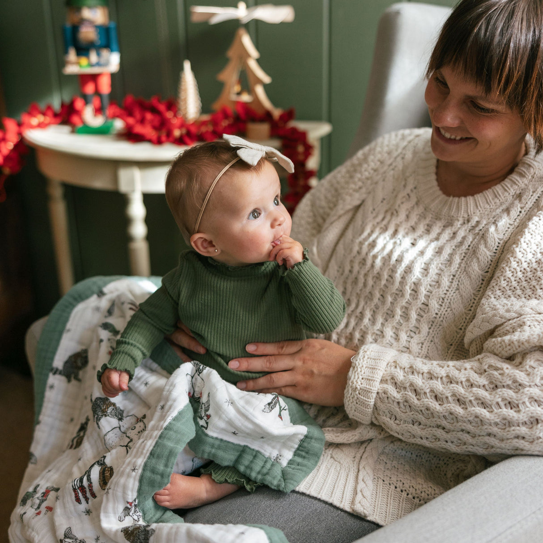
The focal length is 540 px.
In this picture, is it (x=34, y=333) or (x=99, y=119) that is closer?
(x=34, y=333)

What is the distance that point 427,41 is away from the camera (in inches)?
54.2

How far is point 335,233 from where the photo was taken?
120 centimetres

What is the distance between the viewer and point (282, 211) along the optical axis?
2.97ft

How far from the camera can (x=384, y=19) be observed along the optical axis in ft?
4.58

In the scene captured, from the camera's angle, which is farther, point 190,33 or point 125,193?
point 190,33

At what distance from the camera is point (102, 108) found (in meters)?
1.90

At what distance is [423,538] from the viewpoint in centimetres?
58

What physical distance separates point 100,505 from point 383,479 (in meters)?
0.46

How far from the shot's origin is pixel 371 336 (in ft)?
3.40

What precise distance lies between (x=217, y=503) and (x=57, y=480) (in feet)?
0.98

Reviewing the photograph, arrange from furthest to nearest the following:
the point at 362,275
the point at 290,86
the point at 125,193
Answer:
the point at 290,86, the point at 125,193, the point at 362,275

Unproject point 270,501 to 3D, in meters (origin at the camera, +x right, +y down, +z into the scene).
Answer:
(0.00, 0.37, 0.87)

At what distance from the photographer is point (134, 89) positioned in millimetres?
2135

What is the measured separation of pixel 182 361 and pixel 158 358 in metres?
0.05

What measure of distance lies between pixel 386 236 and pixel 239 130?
29.3 inches

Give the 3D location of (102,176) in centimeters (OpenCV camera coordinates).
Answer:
(-51, -29, 163)

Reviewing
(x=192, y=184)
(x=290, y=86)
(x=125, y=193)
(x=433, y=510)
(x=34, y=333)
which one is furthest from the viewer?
(x=290, y=86)

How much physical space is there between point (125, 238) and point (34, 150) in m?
0.51

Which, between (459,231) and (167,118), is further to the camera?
(167,118)

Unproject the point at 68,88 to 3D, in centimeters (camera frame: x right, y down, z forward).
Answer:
(-83, -75, 222)

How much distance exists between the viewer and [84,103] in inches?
74.2

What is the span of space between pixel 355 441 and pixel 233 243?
1.37ft
